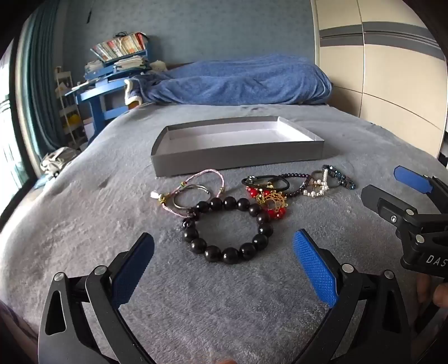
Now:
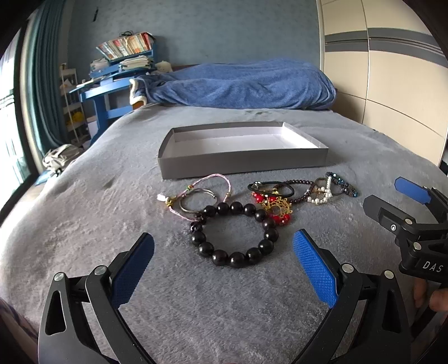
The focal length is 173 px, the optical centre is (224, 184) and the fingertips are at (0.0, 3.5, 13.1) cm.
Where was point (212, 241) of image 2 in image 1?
[205, 237]
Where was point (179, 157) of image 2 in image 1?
[172, 153]
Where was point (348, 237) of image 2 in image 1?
[346, 231]
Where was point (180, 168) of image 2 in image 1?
[174, 164]
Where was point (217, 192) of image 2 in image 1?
[211, 188]
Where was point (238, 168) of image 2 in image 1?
[233, 163]
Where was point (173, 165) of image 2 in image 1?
[166, 162]
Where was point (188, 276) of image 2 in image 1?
[180, 273]
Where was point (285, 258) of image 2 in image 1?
[281, 253]
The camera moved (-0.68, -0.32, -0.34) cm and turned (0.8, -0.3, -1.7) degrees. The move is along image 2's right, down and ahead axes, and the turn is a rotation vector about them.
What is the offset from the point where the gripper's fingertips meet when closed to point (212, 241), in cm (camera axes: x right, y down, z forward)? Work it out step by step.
In image 1: (205, 237)
Lens distortion: small
With the camera's turn undone = (205, 237) rotated by (-0.8, 0.3, 1.7) degrees = (204, 239)
Shift in x = 204 - 212 = -8 px, too small to triangulate
Depth by eye ~ 15.8 cm
Right of the camera ~ -1.1 cm
Down from the camera ~ 5.4 cm
From the fingertips = (right, down, depth) - fingertips = (-1.1, 5.4, 15.8) - (0.0, 3.5, 13.1) = (-1.1, 1.9, 2.7) cm
Between the fingers? no
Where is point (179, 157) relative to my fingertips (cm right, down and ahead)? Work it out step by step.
In image 1: (172, 153)
Lens distortion: small
With the camera's turn undone = (172, 153) rotated by (-0.8, 0.3, 1.7) degrees = (174, 154)
Shift in x = 174 - 179 = -5 px, too small to triangulate
Depth by eye ~ 23.0 cm
Right of the camera ~ -6.2 cm
Down from the camera ~ -3.8 cm
From the fingertips = (right, down, depth) - fingertips = (-6.2, -3.8, 23.0) - (0.0, 3.5, 13.1) = (-6.2, -7.3, 9.9) cm
Between the fingers? no
